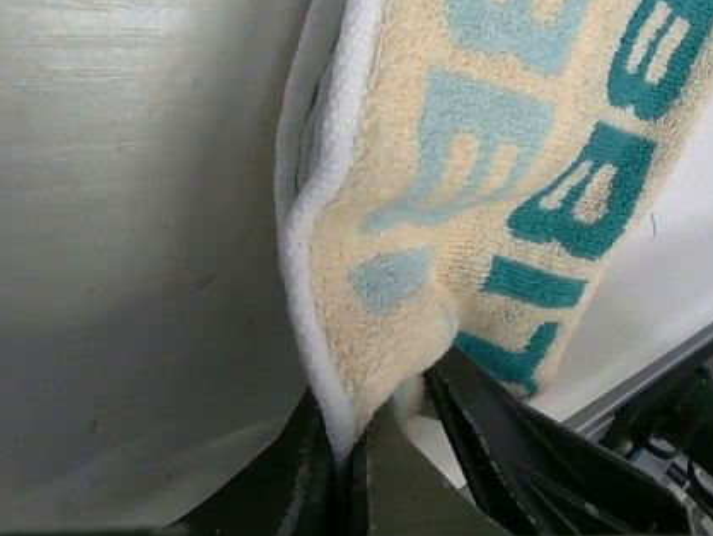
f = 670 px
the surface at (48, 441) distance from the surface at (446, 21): 104 millimeters
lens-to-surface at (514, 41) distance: 127 millimeters
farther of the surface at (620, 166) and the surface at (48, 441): The surface at (620, 166)
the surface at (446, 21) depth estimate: 113 millimeters
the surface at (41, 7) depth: 83 millimeters
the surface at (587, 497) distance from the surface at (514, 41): 111 millimeters
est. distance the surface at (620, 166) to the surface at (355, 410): 109 millimeters
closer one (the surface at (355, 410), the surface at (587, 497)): The surface at (355, 410)
